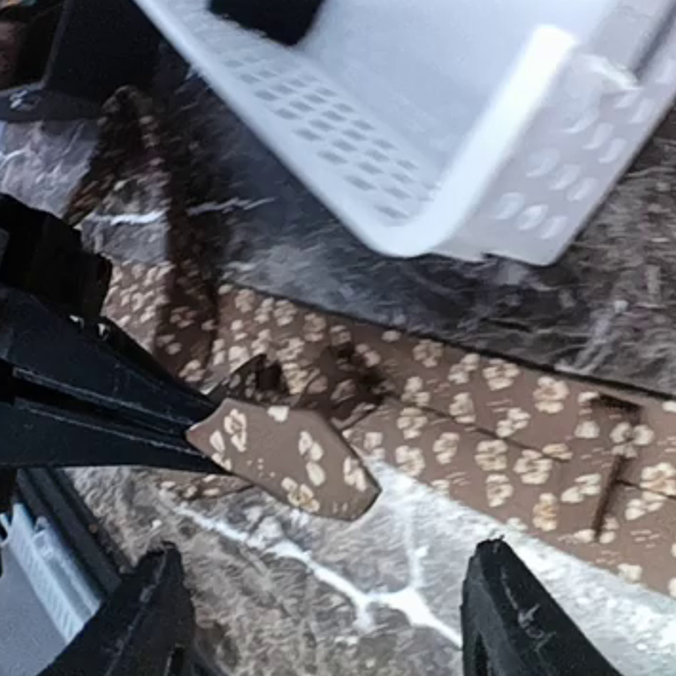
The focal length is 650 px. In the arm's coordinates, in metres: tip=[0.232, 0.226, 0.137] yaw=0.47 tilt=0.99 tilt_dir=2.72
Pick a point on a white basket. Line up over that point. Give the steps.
White basket: pixel (471, 147)
Going straight down, the gripper lands at: (599, 487)
Gap right in the image ~ 0.005 m (as if seen from straight overhead; perspective puts the point's pixel left of the landing spot)
Gap up in the image ~ 0.083 m
Image right, in the arm's axes = (cos(yaw), sin(yaw)) = (cos(0.47), sin(0.47)) = (0.892, 0.453)
Image up, in the arm's axes = (-sin(yaw), cos(yaw)) = (-0.453, 0.892)
Move = gap right * image right + gap up * image up = 0.005 * (0.892, 0.453) + 0.083 * (-0.453, 0.892) = (-0.033, 0.076) m
Target = tip + move = (0.232, 0.226) + (-0.033, 0.076) = (0.199, 0.302) m
Length of the move = sqrt((-0.033)**2 + 0.076**2) = 0.083 m
Lined up before moving (within 0.02 m)? 0.083 >= 0.02, so no
